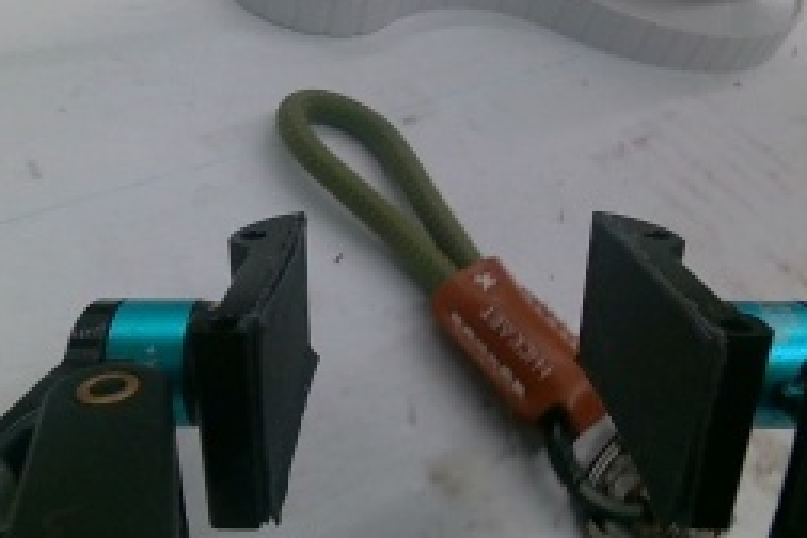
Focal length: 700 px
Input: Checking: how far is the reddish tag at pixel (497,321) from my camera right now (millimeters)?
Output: 140 mm.
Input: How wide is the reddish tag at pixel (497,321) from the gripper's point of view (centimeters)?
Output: 1.9 cm.
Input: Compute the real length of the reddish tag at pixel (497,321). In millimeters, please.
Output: 40 mm.
